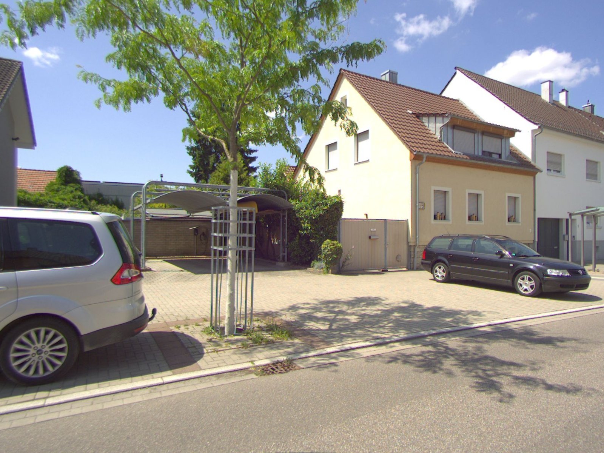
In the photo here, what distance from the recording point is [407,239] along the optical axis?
15.9 metres

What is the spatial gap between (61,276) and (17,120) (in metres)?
20.0

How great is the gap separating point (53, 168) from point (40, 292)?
39.6 m

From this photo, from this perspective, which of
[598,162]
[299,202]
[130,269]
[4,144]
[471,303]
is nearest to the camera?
[130,269]

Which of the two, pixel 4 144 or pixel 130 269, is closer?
pixel 130 269

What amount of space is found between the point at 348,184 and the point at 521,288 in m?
11.0

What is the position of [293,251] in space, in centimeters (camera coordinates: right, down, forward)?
(-36, 97, 1522)

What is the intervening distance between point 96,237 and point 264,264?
11.5 meters

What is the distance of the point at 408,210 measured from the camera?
15.8 m

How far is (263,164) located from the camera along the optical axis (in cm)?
1574

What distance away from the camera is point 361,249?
48.4 feet

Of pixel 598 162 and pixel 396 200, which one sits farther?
pixel 598 162

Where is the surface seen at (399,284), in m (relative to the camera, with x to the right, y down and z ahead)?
(2.81, 1.60, 10.66)

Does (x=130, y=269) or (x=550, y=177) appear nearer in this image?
(x=130, y=269)

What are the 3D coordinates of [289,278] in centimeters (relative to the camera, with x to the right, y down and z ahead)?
(-38, 151, 1130)

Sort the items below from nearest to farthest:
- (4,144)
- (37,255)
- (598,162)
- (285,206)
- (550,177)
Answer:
(37,255)
(285,206)
(4,144)
(550,177)
(598,162)

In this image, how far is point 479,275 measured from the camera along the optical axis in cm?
1050

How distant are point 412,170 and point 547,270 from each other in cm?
792

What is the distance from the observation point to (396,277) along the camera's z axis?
12.3 m

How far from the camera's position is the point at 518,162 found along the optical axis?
19.5m

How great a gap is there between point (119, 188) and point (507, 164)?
40746mm

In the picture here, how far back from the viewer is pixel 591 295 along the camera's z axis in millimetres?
9485

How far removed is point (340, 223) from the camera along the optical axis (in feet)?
46.8
